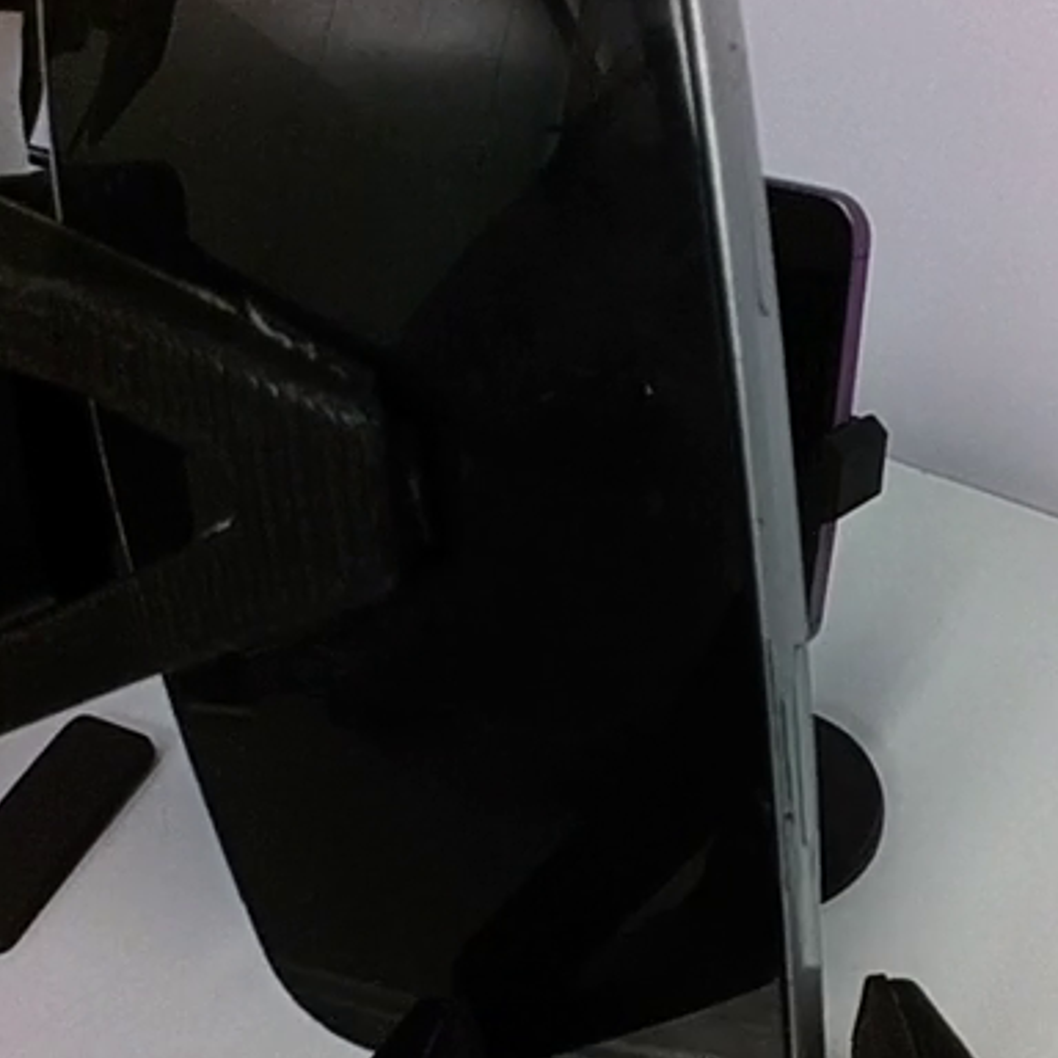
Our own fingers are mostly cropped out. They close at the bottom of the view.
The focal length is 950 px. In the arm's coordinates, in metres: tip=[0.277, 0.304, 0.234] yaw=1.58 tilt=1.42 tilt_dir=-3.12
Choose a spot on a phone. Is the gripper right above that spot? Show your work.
Phone: pixel (436, 128)
Going straight down, the gripper lands at: (658, 1041)
Gap right in the image ~ -0.012 m
Gap up in the image ~ 0.026 m
Image right, in the arm's axes = (cos(yaw), sin(yaw)) = (cos(1.58), sin(1.58)) = (-0.009, 1.000)
Image up, in the arm's axes = (-sin(yaw), cos(yaw)) = (-1.000, -0.009)
Move = gap right * image right + gap up * image up = -0.012 * (-0.009, 1.000) + 0.026 * (-1.000, -0.009) = (-0.026, -0.012) m
Target = tip + move = (0.277, 0.304) + (-0.026, -0.012) = (0.251, 0.292) m
Length of the move = sqrt((-0.026)**2 + (-0.012)**2) = 0.029 m
Lined up (within 0.02 m)? 0.029 >= 0.02, so no
